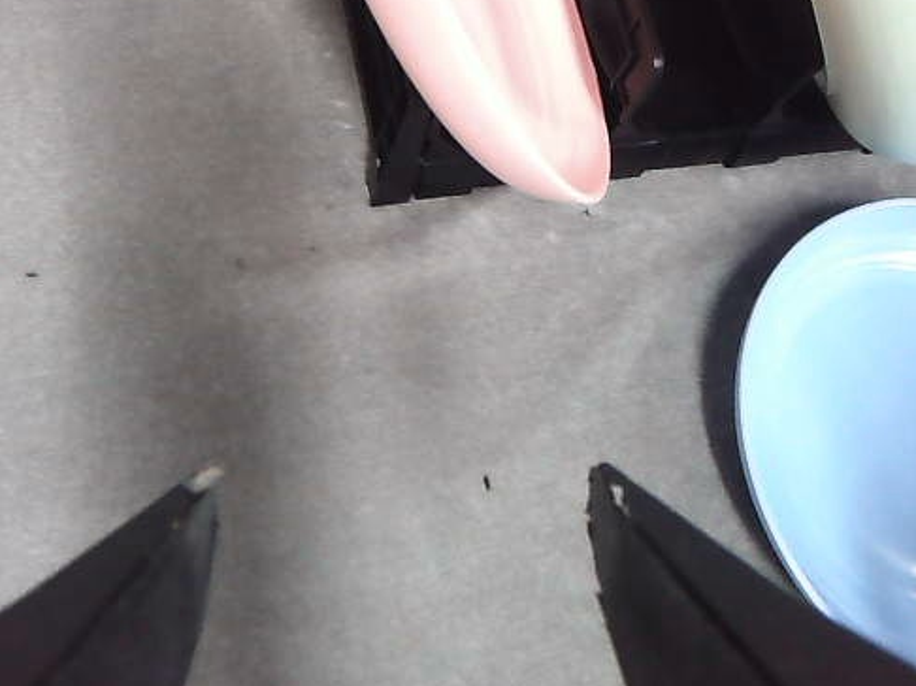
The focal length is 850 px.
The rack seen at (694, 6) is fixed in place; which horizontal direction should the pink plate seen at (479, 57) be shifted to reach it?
right
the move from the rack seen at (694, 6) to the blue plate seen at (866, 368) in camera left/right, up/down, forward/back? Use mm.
right 60 mm, down 161 mm, back 32 mm
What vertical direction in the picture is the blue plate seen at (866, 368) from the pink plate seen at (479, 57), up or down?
down
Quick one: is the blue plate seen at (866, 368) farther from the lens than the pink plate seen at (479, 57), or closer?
farther
